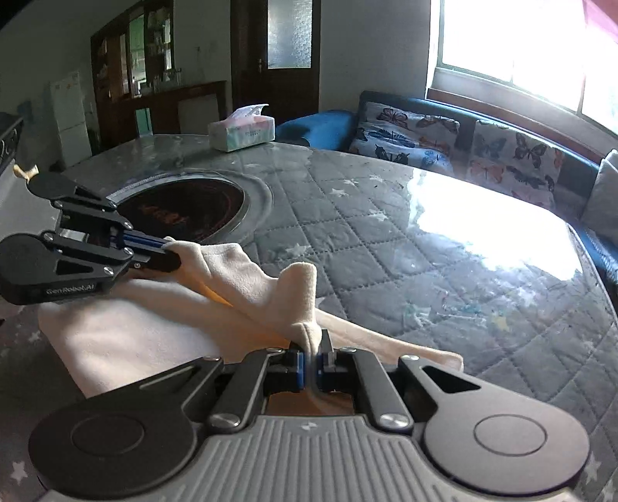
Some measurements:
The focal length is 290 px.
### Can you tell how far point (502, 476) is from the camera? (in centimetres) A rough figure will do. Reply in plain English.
The depth is 3 cm.

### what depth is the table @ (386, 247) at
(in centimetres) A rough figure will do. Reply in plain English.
The depth is 28 cm.

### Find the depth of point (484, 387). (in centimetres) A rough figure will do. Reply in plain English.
6 cm or so.

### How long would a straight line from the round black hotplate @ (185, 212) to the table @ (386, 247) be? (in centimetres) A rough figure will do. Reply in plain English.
25 cm

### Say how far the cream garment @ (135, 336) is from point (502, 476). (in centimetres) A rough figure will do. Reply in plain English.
roughly 19 cm

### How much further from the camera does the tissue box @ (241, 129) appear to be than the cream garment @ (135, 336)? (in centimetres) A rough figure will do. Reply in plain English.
36 cm.

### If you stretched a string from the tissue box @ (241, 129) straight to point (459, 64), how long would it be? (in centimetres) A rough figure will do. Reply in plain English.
Close to 243 cm.

